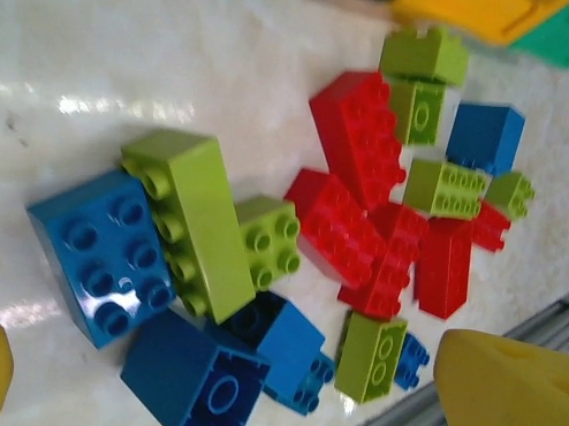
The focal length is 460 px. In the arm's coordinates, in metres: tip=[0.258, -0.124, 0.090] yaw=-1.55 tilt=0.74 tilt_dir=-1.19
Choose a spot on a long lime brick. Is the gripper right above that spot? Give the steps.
Long lime brick: at (179, 166)
Spot straight below the gripper: (99, 266)
Offset right in the image ≈ 0.022 m
Offset up in the image ≈ 0.030 m
Image right, in the arm's axes = (cos(yaw), sin(yaw)) = (cos(-1.55), sin(-1.55)) = (0.021, -1.000)
Image up, in the arm's axes = (-sin(yaw), cos(yaw)) = (1.000, 0.021)
Move = offset right × image right + offset up × image up = 0.022 × (0.021, -1.000) + 0.030 × (1.000, 0.021) = (0.030, -0.021) m
New position = tip + move = (0.258, -0.124) + (0.030, -0.021) = (0.288, -0.145) m
Length of the move = √(0.030² + (-0.021)²) = 0.037 m
Lined up (within 0.02 m)? 0.037 ≥ 0.02, so no
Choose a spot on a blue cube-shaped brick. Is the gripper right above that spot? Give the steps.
Blue cube-shaped brick: at (95, 229)
Spot straight below the gripper: (99, 266)
Offset right in the image ≈ -0.002 m
Offset up in the image ≈ 0.012 m
Image right, in the arm's axes = (cos(yaw), sin(yaw)) = (cos(-1.55), sin(-1.55)) = (0.021, -1.000)
Image up, in the arm's axes = (-sin(yaw), cos(yaw)) = (1.000, 0.021)
Move = offset right × image right + offset up × image up = -0.002 × (0.021, -1.000) + 0.012 × (1.000, 0.021) = (0.012, 0.002) m
New position = tip + move = (0.258, -0.124) + (0.012, 0.002) = (0.270, -0.122) m
Length of the move = √(0.012² + 0.002²) = 0.012 m
Lined up (within 0.02 m)? 0.012 < 0.02, so yes
